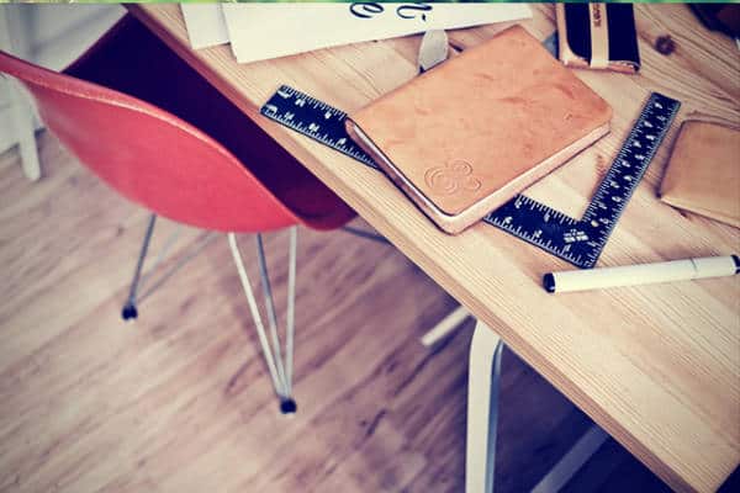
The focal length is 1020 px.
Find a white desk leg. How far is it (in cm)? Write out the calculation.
Position in the image: (445, 325)
Edges: (423, 344), (466, 308)
Size in pixels = √((466 - 423)² + (344 - 308)²) = 56 px
True size ≈ 7.7 cm
Depth = focal length · true size / size in pixels = 1020 · 7.7 / 56 = 140.2 cm
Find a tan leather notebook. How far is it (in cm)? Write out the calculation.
Position in the image: (480, 127)
Edges: (376, 162), (591, 90)
Size in pixels = √((591 - 376)² + (162 - 90)²) = 227 px
True size ≈ 19.7 cm
Depth = focal length · true size / size in pixels = 1020 · 19.7 / 227 = 88.5 cm
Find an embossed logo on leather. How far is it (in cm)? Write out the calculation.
Position in the image: (452, 178)
Edges: (424, 179), (476, 178)
Size in pixels = √((476 - 424)² + (179 - 178)²) = 52 px
True size ≈ 4.4 cm
Depth = focal length · true size / size in pixels = 1020 · 4.4 / 52 = 86.3 cm
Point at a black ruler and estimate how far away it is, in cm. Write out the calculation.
Position in the image: (519, 207)
Edges: (260, 111), (630, 196)
Size in pixels = √((630 - 260)² + (196 - 111)²) = 380 px
True size ≈ 33.7 cm
Depth = focal length · true size / size in pixels = 1020 · 33.7 / 380 = 90.5 cm
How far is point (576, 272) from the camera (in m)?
0.847
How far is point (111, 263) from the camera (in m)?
1.418
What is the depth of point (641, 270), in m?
0.854
